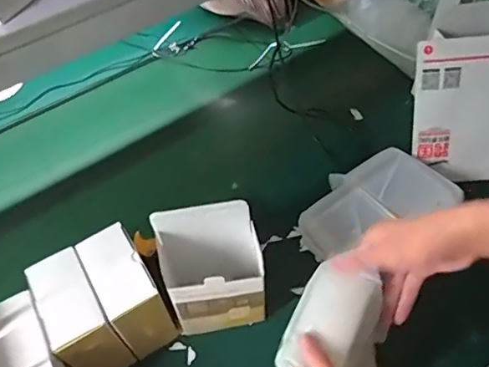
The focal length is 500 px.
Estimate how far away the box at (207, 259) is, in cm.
66.5
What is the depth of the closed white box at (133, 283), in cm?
69.1
